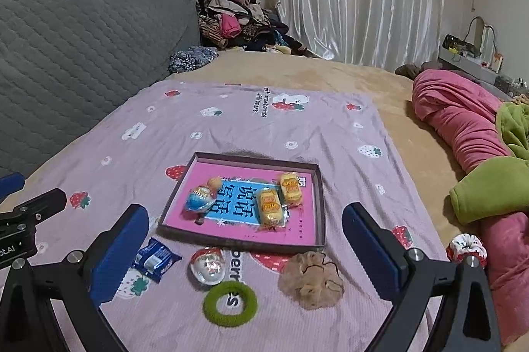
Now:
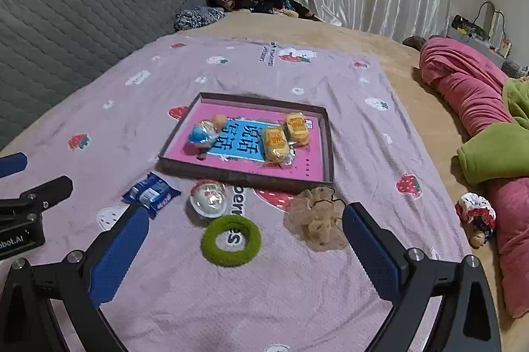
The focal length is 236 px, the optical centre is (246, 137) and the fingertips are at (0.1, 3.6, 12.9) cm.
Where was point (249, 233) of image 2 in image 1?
[246, 297]
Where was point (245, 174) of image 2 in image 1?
[242, 241]
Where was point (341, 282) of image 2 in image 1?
[331, 337]
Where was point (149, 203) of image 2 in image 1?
[153, 270]
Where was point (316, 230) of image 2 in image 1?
[307, 293]
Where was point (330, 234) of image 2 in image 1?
[320, 295]
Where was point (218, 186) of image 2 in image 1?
[216, 255]
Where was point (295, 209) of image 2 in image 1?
[288, 274]
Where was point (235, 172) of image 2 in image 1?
[231, 239]
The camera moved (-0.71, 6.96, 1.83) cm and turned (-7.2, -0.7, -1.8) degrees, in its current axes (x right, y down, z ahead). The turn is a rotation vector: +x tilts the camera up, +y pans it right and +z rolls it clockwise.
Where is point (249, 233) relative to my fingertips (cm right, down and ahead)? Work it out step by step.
Same point in image 1: (246, 297)
Lens distortion: too large to triangulate
Estimated depth: about 30.0 cm
Right of the camera: about 0.3 cm
Down from the camera: about 13.0 cm
From the fingertips = (right, down, depth) - fingertips = (0.3, 13.0, 30.0) - (0.1, 3.6, 12.9) = (0.2, 9.4, 17.1) cm
Would closing now pinch that exact spot? no
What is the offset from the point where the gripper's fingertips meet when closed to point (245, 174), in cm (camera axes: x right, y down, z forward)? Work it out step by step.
Same point in image 1: (242, 241)
Lens distortion: too large to triangulate
Estimated depth: about 37.7 cm
Right of the camera = (x - centre x) * depth / focal length = (245 - 246) * 37.7 / 236 = -0.2 cm
Down from the camera = (y - centre y) * depth / focal length = (174 - 137) * 37.7 / 236 = 5.9 cm
From the fingertips = (right, down, depth) - fingertips = (-0.2, 5.9, 37.7) - (0.1, 3.6, 12.9) = (-0.3, 2.3, 24.8) cm
Would closing now pinch that exact spot? no
